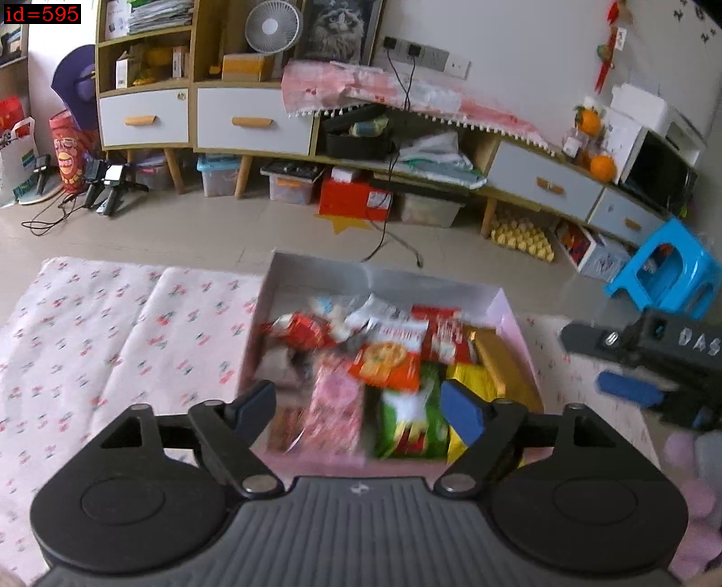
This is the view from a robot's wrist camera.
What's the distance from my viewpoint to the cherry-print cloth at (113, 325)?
Around 25.9 cm.
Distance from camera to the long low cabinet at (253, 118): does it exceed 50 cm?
yes
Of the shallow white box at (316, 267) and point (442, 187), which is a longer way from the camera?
Point (442, 187) is the more distant one.
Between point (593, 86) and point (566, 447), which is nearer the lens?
Point (566, 447) is in front.
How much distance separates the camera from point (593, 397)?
Somewhere near 30.7 cm.
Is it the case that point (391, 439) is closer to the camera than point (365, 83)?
yes
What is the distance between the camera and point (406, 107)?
That's 78.4 cm.
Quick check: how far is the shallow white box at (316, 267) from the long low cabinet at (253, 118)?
About 73.1 cm.
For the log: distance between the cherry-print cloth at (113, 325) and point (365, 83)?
Somewhere around 84.6 cm.
